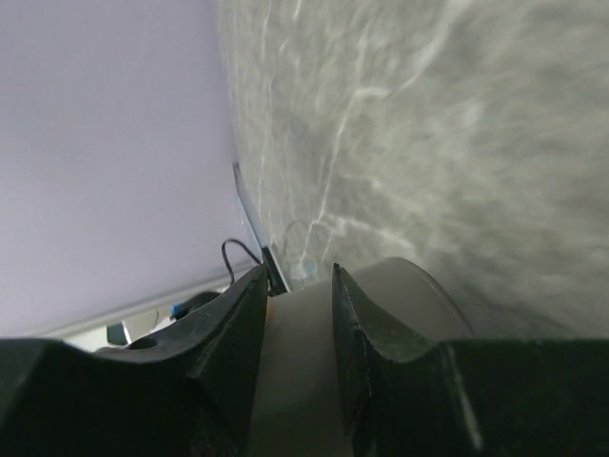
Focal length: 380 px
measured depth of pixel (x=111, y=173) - 62.3 cm
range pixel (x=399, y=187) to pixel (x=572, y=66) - 8.8 cm
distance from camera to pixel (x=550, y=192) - 9.4 cm
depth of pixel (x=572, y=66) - 8.0 cm
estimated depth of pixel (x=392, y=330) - 8.3 cm
